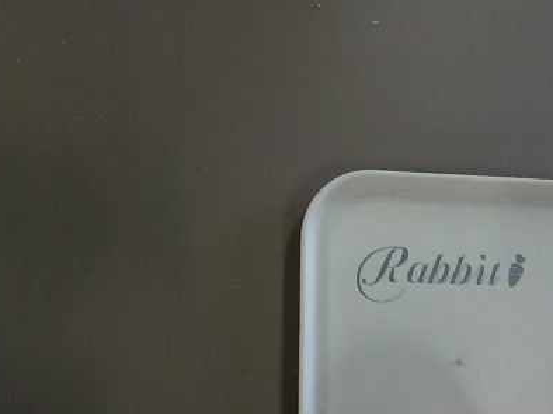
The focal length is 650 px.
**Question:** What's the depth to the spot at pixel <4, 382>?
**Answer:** 29.6 centimeters

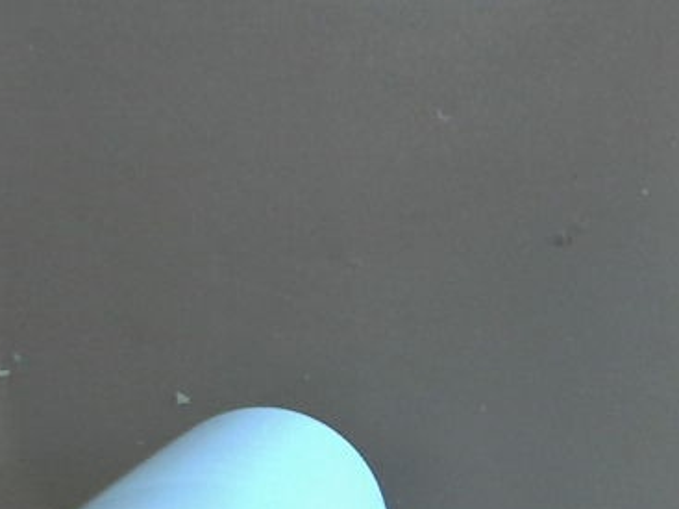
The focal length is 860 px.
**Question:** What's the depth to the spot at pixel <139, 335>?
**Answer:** 22.9 centimeters

